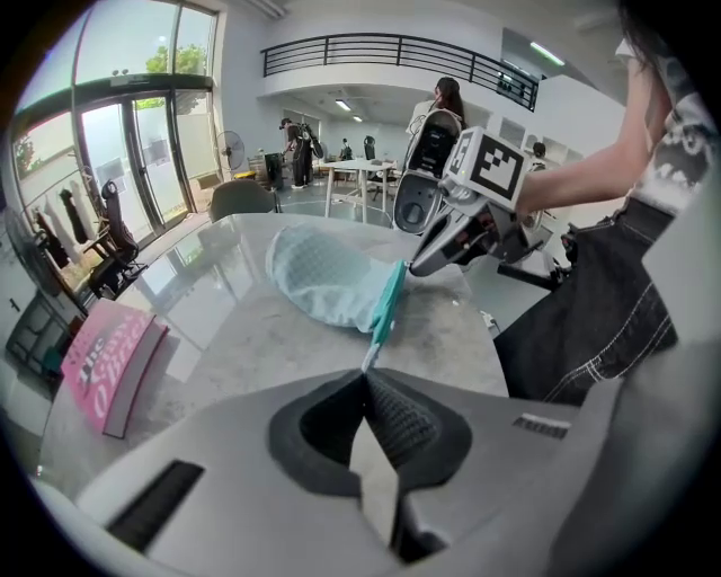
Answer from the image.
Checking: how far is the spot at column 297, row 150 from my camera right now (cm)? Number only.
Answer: 290.9
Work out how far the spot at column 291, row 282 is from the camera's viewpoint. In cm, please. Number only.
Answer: 19.6
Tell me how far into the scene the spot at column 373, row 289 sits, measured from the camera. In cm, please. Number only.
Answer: 22.2
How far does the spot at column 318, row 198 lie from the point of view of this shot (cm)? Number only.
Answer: 298.2
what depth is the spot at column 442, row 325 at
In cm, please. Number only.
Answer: 20.5
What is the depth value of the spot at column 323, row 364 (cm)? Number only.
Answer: 15.7
